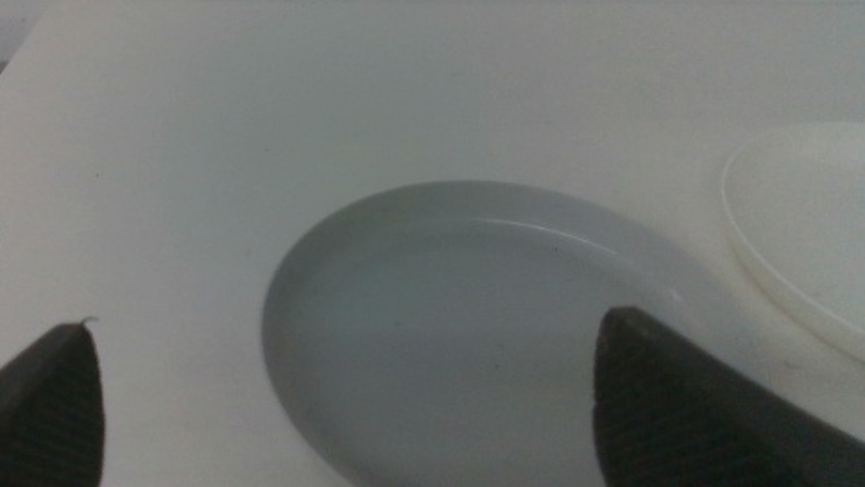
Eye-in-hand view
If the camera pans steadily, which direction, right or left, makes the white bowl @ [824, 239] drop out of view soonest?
Left

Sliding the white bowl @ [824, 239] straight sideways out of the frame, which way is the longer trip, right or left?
Left

